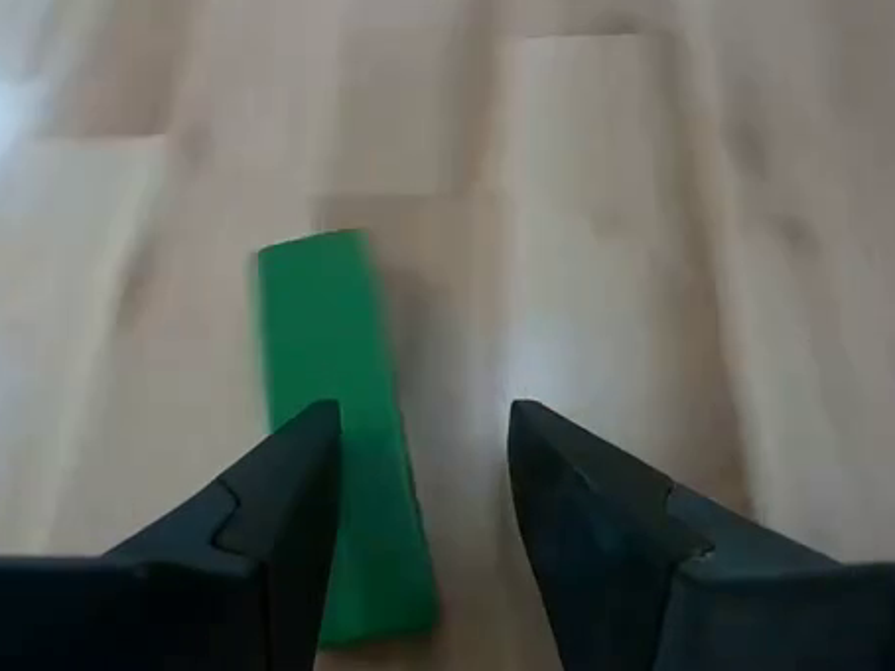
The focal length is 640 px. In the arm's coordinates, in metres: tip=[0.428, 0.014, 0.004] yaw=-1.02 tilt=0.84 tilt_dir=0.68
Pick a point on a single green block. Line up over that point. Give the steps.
Single green block: pixel (332, 383)
Spot straight below the gripper: (436, 455)
Offset right in the image ≈ -0.018 m
Offset up in the image ≈ 0.011 m
Image right, in the arm's axes = (cos(yaw), sin(yaw)) = (cos(-1.02), sin(-1.02)) = (0.523, -0.852)
Image up, in the arm's axes = (-sin(yaw), cos(yaw)) = (0.852, 0.523)
Move = offset right × image right + offset up × image up = -0.018 × (0.523, -0.852) + 0.011 × (0.852, 0.523) = (0.000, 0.021) m
Target = tip + move = (0.428, 0.014) + (0.000, 0.021) = (0.428, 0.035) m
Distance to move = √(0.000² + 0.021²) = 0.021 m
Lined up before the move (within 0.02 m)? 0.021 ≥ 0.02, so no
